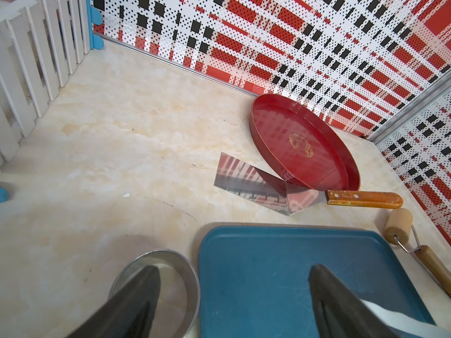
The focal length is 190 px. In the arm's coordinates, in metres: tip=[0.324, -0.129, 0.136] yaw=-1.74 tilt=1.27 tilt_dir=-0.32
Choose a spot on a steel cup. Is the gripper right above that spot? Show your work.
Steel cup: pixel (177, 288)
Going straight down, the gripper lands at: (176, 316)
Gap right in the image ≈ -0.003 m
Gap up in the image ≈ 0.020 m
Image right, in the arm's axes = (cos(yaw), sin(yaw)) = (cos(-1.74), sin(-1.74)) = (-0.168, -0.986)
Image up, in the arm's axes = (-sin(yaw), cos(yaw)) = (0.986, -0.168)
Move = gap right × image right + gap up × image up = -0.003 × (-0.168, -0.986) + 0.020 × (0.986, -0.168) = (0.020, 0.000) m
New position = tip + move = (0.324, -0.129) + (0.020, 0.000) = (0.344, -0.129) m
Length of the move = √(0.020² + 0.000²) = 0.02000 m
Lined up (within 0.02 m)? 0.02000 ≥ 0.02, so no
